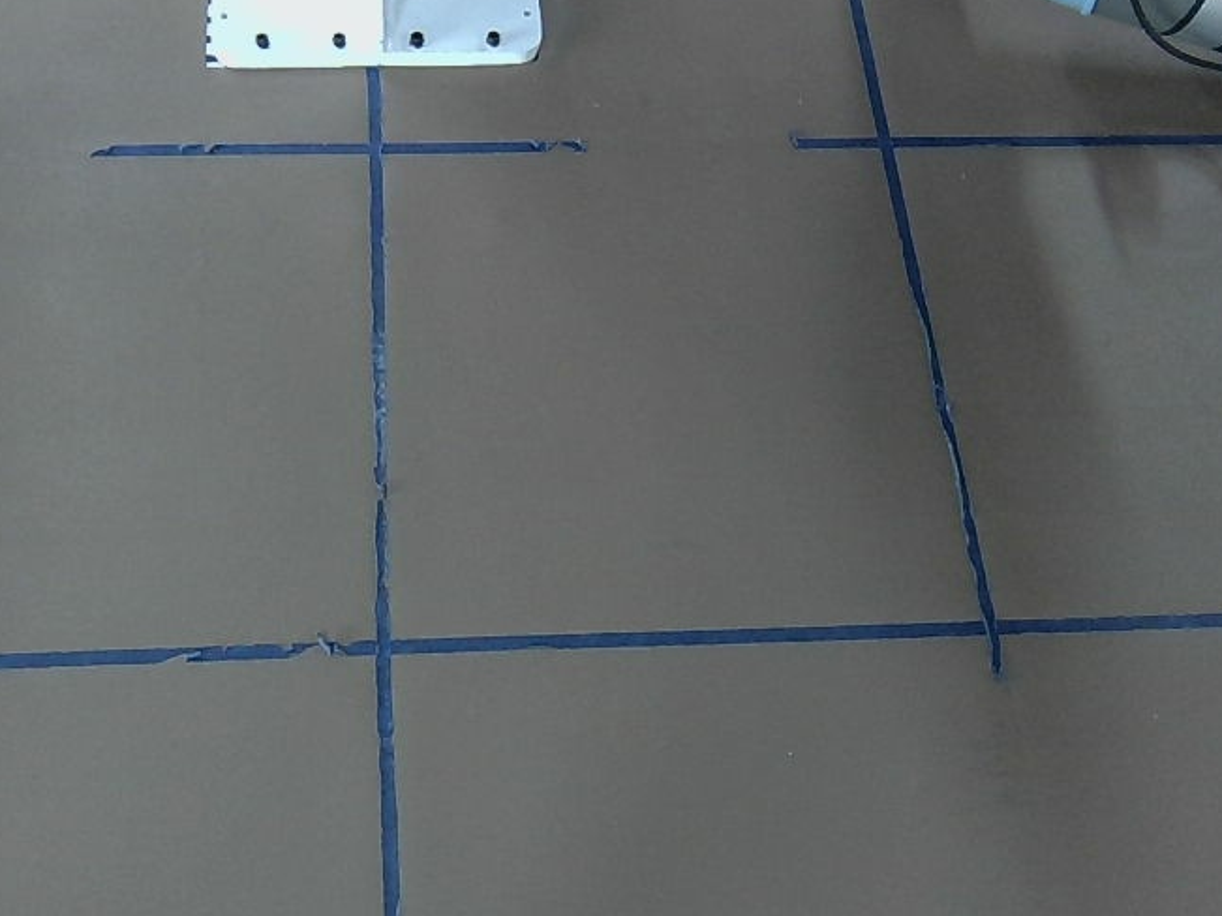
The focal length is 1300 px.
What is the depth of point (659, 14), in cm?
107.0
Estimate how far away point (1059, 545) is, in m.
0.888
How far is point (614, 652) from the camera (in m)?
0.843
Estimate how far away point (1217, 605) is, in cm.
87.9
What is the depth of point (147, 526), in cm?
86.5
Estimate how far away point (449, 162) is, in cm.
100.4
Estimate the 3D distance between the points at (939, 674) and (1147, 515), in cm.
20.2
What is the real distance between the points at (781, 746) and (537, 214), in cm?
43.3
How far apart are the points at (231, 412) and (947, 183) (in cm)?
58.1
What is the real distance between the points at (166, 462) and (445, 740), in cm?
27.0
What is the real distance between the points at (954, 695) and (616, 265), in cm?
38.5
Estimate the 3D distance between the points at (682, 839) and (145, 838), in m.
0.327
